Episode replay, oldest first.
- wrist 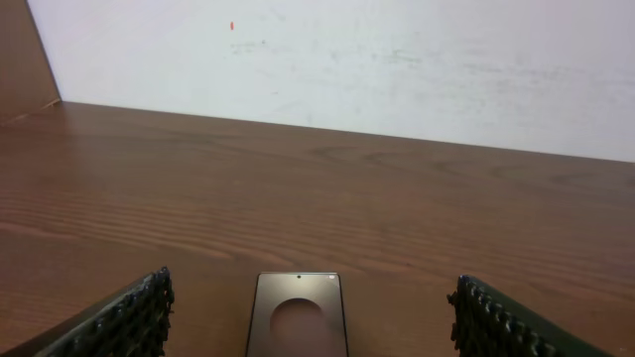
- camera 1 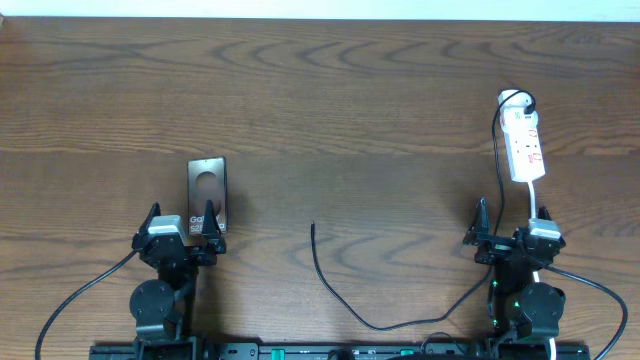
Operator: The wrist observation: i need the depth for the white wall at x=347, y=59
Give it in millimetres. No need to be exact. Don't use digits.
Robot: five hundred forty-eight millimetres
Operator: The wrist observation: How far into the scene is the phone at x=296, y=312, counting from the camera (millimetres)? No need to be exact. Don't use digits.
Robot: two hundred seventy-five millimetres
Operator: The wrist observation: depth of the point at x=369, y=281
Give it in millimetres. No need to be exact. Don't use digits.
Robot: three hundred ten millimetres
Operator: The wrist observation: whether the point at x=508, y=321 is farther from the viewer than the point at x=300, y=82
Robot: no
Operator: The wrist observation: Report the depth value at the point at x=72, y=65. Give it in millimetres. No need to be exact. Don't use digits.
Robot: five hundred seventy-seven millimetres
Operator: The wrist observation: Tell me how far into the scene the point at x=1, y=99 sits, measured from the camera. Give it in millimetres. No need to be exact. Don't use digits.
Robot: five hundred twenty-two millimetres
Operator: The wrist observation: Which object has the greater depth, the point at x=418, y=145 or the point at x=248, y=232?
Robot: the point at x=418, y=145
